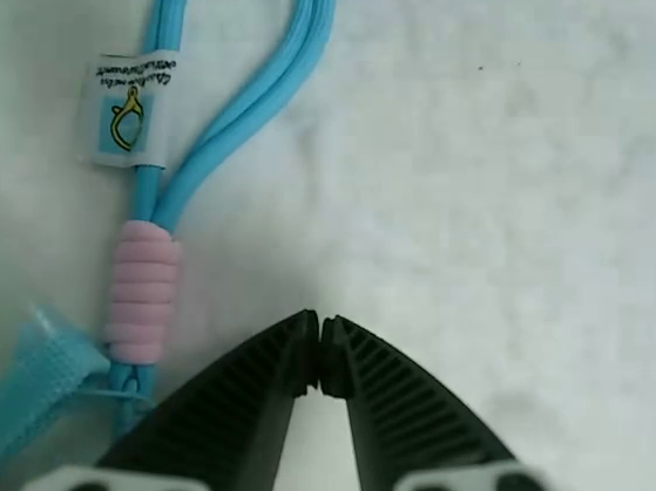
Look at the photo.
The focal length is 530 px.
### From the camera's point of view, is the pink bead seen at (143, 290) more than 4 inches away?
yes

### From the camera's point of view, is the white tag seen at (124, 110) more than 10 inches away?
no

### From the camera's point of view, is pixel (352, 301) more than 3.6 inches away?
yes

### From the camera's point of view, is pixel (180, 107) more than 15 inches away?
no

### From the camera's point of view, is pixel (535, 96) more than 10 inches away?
no

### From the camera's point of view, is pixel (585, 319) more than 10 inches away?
no

